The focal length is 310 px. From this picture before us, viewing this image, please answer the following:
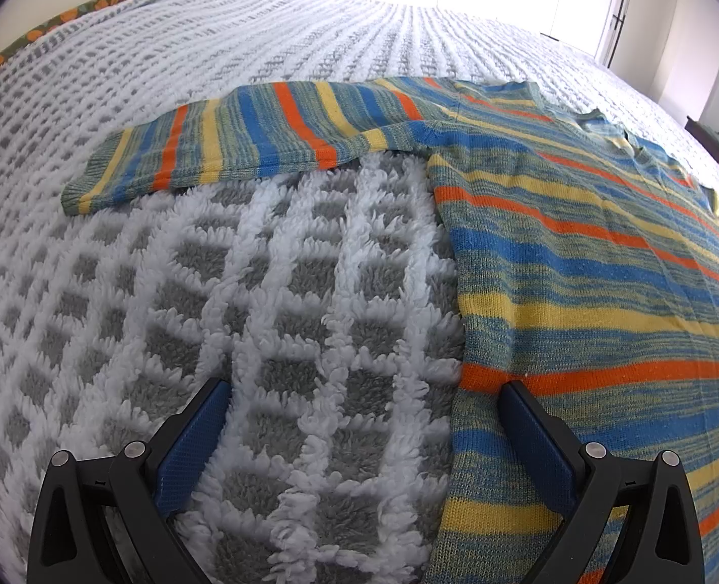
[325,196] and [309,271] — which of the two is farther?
[325,196]

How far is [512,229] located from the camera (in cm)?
12.0

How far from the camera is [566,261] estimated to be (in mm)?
113

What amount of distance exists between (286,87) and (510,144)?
15.1 centimetres

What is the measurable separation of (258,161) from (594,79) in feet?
2.638

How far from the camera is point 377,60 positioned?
28.1cm

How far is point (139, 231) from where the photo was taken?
11.8 centimetres

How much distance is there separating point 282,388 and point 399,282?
5.3cm

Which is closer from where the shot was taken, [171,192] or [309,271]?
[309,271]

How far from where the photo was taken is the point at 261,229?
0.400 feet

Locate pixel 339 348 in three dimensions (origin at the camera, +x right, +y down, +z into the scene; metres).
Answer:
(-0.006, 0.017, 0.093)

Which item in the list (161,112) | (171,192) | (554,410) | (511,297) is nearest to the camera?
(554,410)

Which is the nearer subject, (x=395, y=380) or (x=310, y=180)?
(x=395, y=380)

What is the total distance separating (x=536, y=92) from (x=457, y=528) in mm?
371

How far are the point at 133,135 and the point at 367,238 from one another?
8.55 inches

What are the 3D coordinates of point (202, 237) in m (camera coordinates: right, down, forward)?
(-0.066, -0.023, 0.118)

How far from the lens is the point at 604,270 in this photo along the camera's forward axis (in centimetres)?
11.1

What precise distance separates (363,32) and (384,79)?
0.281 meters

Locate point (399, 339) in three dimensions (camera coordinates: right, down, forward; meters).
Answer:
(0.012, 0.015, 0.095)

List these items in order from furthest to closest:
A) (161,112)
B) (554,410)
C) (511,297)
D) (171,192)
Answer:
(161,112)
(171,192)
(511,297)
(554,410)

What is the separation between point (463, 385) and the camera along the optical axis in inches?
3.40

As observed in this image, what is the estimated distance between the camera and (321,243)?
11.9 centimetres

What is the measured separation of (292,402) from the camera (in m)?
0.082
